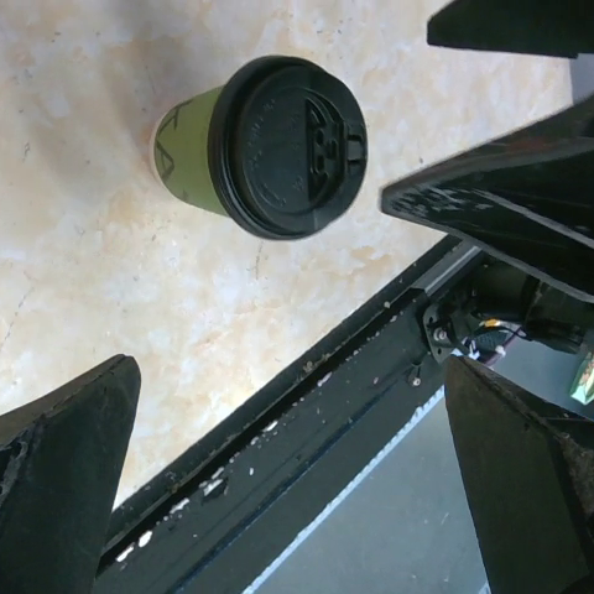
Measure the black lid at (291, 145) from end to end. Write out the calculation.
Physical size ≈ 8.5 cm
Edge pixels: (289, 59), (295, 238)
Size in pixels = √((295 − 289)² + (238 − 59)²) = 179 px
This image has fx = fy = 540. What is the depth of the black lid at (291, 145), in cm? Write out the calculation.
Depth = focal length × physical size / size in pixels = 540 × 8.5 / 179 = 25.6 cm
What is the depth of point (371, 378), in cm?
50.5
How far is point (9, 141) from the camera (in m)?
0.287
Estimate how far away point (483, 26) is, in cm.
22.2
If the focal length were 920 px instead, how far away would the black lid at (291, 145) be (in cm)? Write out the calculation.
Depth = focal length × physical size / size in pixels = 920 × 8.5 / 179 = 43.7 cm
